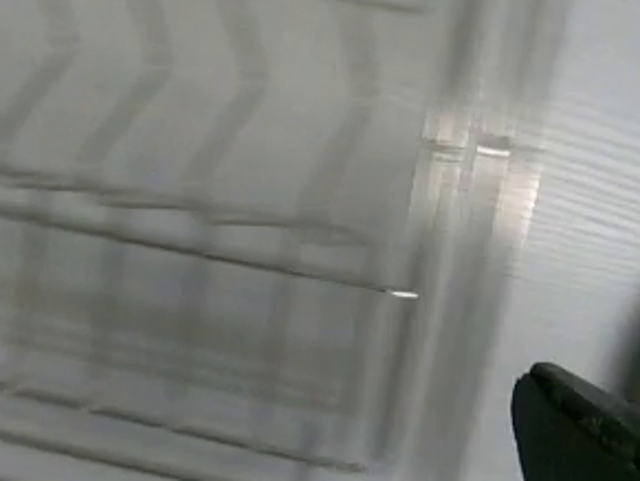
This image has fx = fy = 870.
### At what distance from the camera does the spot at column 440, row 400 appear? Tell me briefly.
It's about 31.0 centimetres away.

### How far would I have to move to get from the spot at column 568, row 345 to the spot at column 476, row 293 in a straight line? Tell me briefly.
Close to 3.6 centimetres.

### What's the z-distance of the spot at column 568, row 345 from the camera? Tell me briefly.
Around 30.6 centimetres.

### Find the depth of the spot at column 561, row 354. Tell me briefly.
Depth: 30.6 centimetres.

